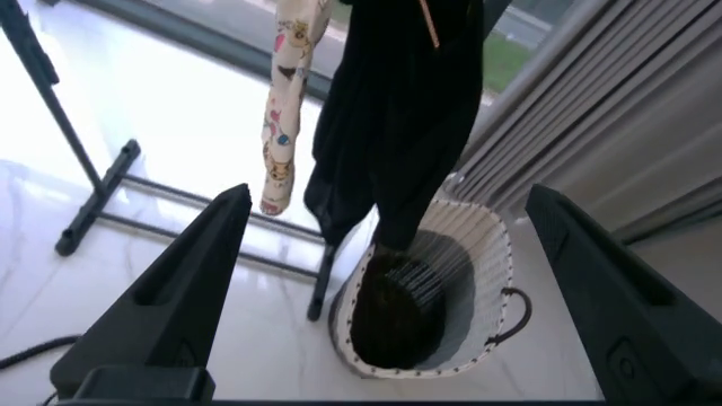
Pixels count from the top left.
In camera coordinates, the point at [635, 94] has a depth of 1105 mm.
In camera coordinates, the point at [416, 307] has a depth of 1273 mm.
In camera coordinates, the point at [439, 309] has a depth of 1211 mm.
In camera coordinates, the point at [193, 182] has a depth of 1241 mm.
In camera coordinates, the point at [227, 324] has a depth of 1068 mm.
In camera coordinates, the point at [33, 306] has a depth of 923 mm.
